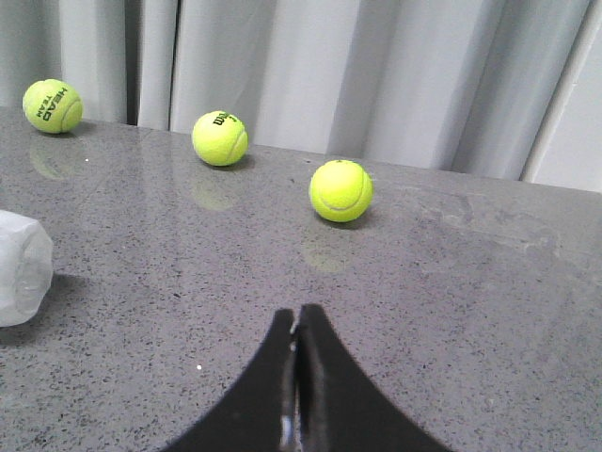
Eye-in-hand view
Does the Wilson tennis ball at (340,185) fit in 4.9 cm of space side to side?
no
